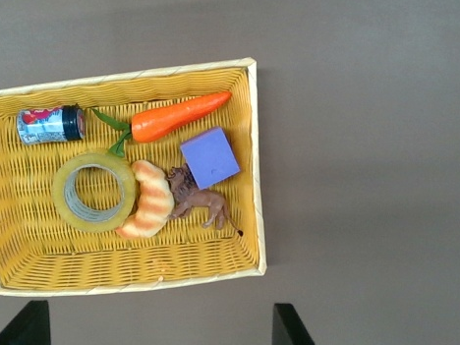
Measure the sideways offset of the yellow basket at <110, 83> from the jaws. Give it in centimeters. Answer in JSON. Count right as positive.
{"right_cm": -8.6}

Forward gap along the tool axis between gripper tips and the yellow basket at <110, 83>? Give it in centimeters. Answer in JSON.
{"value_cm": 33.0}

